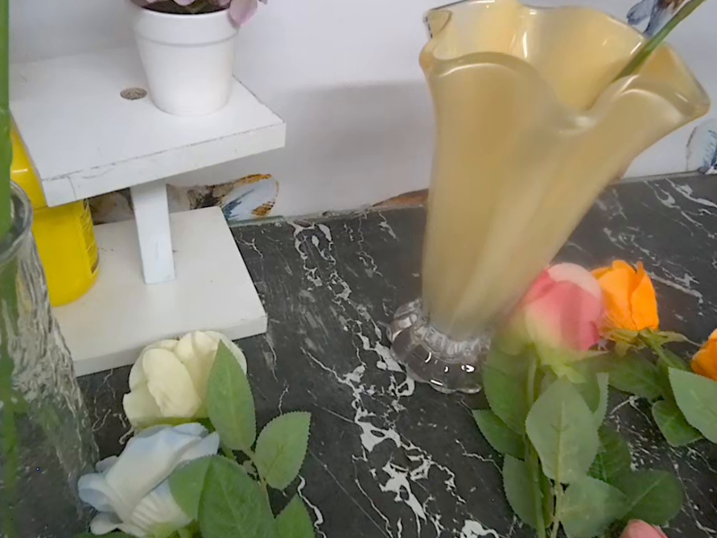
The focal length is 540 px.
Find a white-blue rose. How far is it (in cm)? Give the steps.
Location: (127, 490)
Edge pixels: (92, 531), (218, 436)
Apparent size = √((218 − 92)² + (531 − 436)²) = 158 px
Real size ≈ 8.1 cm
Depth = focal length × real size / apparent size = 540 × 8.1 / 158 = 27.7 cm
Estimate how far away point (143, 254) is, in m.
0.428
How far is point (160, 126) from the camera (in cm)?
33.0
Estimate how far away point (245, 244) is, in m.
0.517
